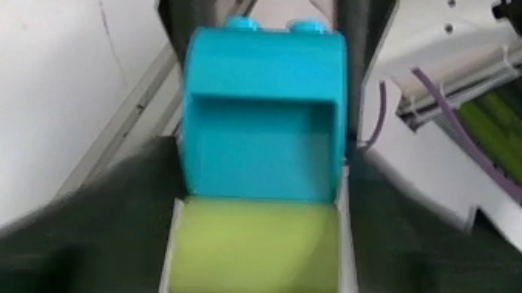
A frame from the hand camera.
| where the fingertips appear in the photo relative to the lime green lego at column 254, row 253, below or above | above |
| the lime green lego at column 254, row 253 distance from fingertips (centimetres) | 3.3 |
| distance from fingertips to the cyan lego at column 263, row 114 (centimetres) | 2.3 |
